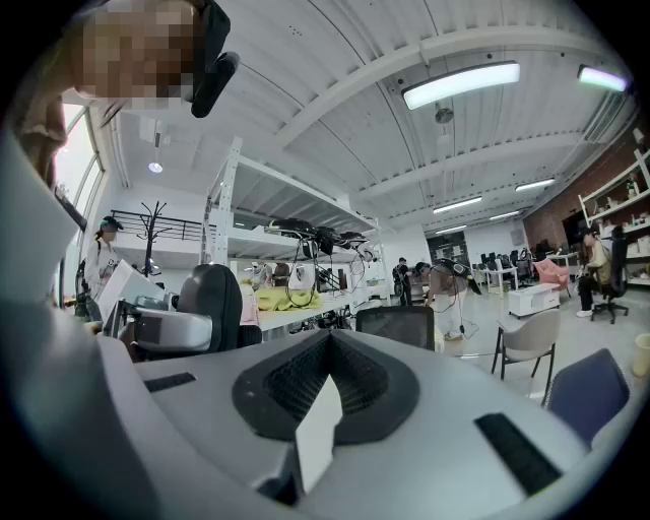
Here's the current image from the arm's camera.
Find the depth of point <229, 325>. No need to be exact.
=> Approx. 12 centimetres
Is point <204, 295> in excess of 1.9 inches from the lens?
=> Yes
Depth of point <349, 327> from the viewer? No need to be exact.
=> Approx. 138 centimetres
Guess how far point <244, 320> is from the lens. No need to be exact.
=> Approx. 60 centimetres
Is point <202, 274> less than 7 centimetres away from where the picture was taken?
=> No
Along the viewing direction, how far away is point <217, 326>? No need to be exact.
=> Approx. 10 centimetres
